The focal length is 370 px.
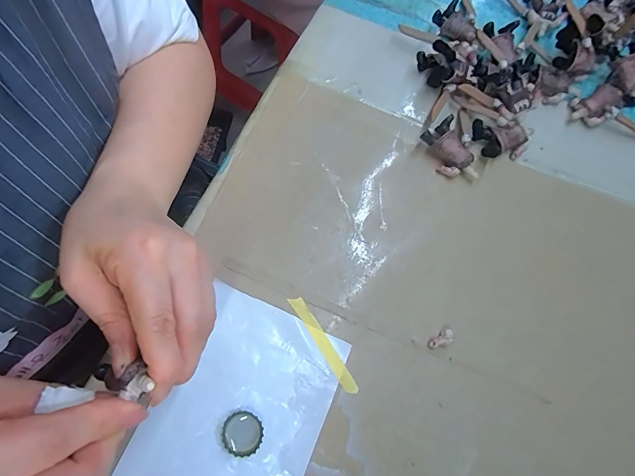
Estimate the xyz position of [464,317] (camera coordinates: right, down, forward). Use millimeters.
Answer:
(117, 63, 306)

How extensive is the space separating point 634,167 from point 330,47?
30.8 cm

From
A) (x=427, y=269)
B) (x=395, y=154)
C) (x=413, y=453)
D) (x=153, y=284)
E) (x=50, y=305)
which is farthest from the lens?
(x=395, y=154)

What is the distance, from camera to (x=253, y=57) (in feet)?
4.19

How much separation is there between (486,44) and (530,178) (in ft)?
0.46

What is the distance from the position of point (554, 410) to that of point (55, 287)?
37.2 centimetres

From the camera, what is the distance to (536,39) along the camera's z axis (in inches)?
15.94

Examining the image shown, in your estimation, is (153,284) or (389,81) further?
(389,81)

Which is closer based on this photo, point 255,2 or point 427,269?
point 427,269

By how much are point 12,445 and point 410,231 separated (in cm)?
29.1

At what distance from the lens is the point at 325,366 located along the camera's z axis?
280 mm

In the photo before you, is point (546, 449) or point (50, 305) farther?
point (546, 449)

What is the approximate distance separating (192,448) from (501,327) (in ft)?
0.82

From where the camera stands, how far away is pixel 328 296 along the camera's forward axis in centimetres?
29.8

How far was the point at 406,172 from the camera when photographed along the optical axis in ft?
1.14

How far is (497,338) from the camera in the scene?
0.993 feet

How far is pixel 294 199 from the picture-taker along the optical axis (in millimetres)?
323

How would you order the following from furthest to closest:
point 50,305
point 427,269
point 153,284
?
point 427,269
point 50,305
point 153,284

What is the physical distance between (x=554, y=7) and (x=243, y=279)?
418mm

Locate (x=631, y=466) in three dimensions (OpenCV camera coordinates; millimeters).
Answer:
(224, 164, 286)

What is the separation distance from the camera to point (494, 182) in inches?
13.75

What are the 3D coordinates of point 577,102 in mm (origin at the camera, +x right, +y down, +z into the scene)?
(249, -131, 380)

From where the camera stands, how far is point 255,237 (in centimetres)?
30.7
